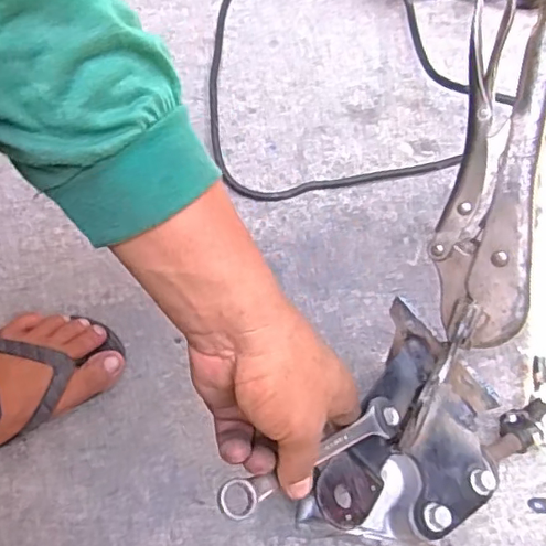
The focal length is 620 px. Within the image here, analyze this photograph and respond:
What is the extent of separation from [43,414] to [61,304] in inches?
4.89

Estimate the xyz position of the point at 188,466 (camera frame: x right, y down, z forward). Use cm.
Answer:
(-7.6, 17.3, 54.8)

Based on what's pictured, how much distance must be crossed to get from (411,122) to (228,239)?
500 millimetres

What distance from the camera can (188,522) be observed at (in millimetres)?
529

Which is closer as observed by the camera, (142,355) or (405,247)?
(142,355)

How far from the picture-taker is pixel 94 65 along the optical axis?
0.258 m

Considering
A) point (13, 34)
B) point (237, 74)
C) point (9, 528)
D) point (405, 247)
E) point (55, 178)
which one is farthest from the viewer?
point (237, 74)

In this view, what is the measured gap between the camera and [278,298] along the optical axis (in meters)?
0.311

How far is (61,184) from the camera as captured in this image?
0.282 meters

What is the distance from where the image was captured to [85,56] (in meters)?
0.255

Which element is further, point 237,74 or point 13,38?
point 237,74

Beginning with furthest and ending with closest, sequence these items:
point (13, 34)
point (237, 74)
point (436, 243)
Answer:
point (237, 74)
point (436, 243)
point (13, 34)

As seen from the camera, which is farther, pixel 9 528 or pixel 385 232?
pixel 385 232

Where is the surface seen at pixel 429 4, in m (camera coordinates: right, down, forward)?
(0.194, -0.335, 0.814)

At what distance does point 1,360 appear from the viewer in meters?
0.524

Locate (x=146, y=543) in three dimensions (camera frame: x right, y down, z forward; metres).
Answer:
(-0.109, 0.231, 0.520)

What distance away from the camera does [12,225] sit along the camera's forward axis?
0.640 m

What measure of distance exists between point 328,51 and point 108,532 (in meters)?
0.586

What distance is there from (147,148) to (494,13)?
711 mm

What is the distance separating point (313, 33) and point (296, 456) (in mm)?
597

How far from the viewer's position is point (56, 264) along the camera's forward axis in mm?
624

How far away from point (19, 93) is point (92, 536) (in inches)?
15.89

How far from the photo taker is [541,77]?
372 mm
